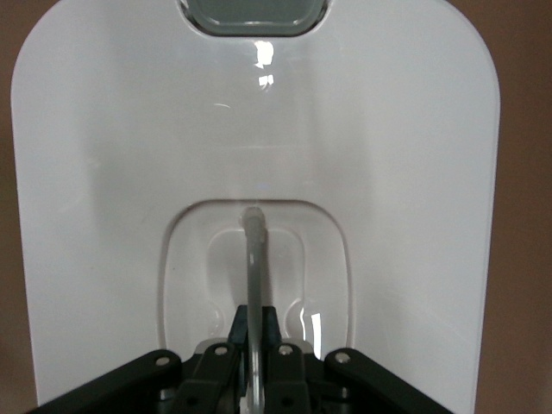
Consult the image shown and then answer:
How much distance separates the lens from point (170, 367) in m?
0.108

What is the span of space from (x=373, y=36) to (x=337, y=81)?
0.023m

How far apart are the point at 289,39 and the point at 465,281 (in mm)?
136

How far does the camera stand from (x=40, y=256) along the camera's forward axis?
156 mm

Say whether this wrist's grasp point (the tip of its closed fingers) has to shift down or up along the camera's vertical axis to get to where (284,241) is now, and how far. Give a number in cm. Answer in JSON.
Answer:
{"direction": "up", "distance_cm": 4.8}

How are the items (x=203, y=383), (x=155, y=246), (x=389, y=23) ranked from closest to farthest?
(x=203, y=383) < (x=389, y=23) < (x=155, y=246)

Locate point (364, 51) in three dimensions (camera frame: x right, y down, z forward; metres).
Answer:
(0.036, -0.067, 0.140)

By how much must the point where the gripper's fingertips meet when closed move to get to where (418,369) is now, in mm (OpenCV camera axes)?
(80, 17, 1)

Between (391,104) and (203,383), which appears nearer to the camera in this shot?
(203,383)

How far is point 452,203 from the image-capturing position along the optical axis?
15.0 cm

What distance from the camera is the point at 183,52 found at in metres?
0.143

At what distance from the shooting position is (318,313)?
0.164 meters

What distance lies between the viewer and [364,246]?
156mm

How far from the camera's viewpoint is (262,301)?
162mm

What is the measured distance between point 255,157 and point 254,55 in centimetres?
4.3

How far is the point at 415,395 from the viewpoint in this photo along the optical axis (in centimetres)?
9.5

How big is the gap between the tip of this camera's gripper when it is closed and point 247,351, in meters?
0.030

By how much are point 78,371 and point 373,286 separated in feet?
0.496

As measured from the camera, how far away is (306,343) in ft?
0.485

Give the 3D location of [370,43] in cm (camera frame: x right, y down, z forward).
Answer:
(3.9, -7.0, 13.9)

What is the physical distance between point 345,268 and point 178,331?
3.55 inches

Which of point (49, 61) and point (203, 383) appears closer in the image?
point (203, 383)

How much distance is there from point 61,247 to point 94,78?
79 millimetres

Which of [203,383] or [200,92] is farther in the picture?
[200,92]

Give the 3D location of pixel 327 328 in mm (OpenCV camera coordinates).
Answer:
(24, 58, 164)

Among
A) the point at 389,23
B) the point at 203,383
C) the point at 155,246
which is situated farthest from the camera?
the point at 155,246

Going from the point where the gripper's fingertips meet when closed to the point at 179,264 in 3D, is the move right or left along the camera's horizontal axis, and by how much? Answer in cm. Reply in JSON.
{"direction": "left", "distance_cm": 3.8}
